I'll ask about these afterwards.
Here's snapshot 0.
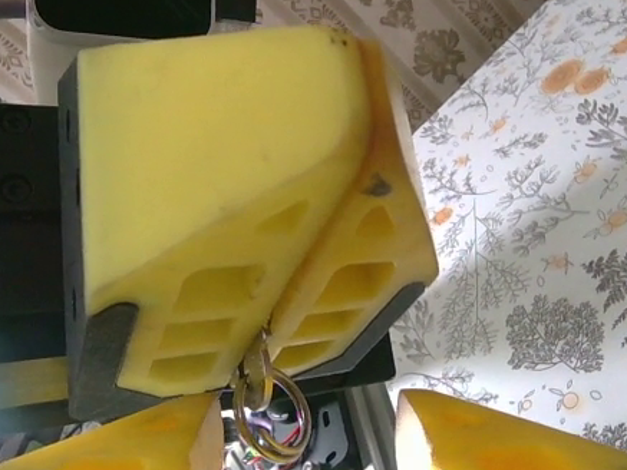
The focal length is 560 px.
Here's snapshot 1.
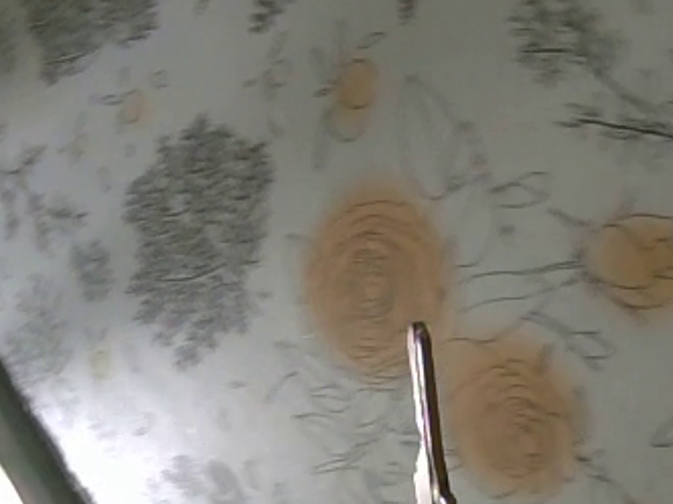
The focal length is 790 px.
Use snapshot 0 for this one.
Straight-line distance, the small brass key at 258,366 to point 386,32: 65 centimeters.
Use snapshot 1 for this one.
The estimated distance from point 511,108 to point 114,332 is 13 centimeters.
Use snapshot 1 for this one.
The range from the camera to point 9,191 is 27 centimeters.
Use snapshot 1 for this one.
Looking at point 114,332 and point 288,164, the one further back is point 114,332.
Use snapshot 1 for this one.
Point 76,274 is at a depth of 24 centimeters.
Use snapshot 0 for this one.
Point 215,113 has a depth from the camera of 6 centimeters.
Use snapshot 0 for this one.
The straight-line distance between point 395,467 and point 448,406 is 31 centimeters.
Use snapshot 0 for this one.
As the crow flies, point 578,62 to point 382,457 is 37 centimeters.
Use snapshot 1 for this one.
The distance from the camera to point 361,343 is 17 centimeters.
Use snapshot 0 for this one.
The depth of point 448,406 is 8 centimeters.
